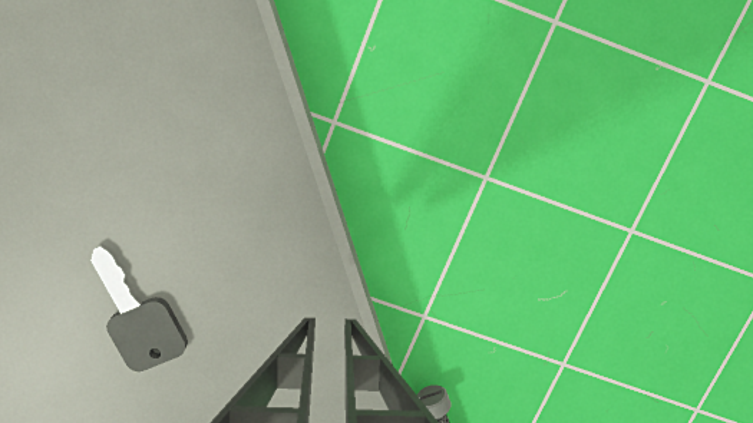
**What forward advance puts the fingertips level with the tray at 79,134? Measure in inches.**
1.2

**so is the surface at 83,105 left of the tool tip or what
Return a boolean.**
True

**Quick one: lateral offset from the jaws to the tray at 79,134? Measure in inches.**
3.1 left

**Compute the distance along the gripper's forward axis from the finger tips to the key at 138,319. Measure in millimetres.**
28

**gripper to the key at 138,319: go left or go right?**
left

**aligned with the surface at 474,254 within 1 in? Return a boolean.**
False

